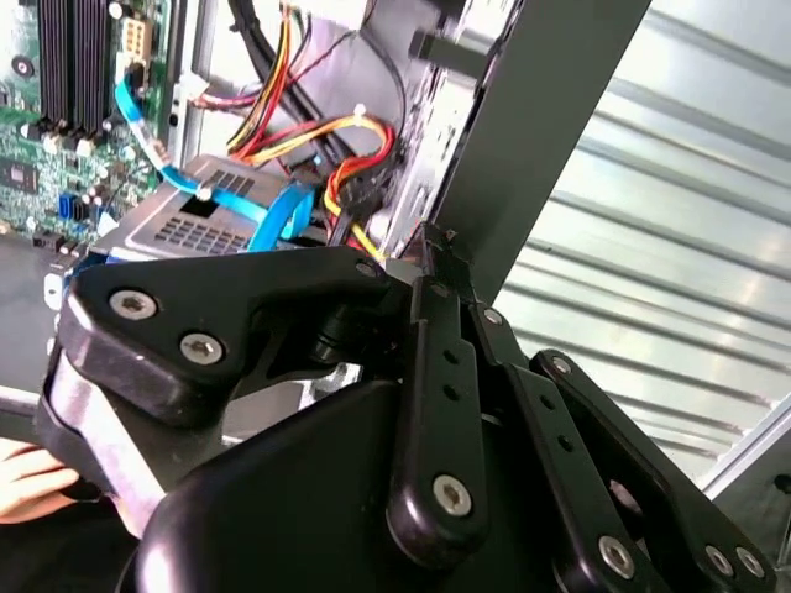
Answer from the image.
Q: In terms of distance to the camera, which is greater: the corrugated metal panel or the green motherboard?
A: The corrugated metal panel, by depth.
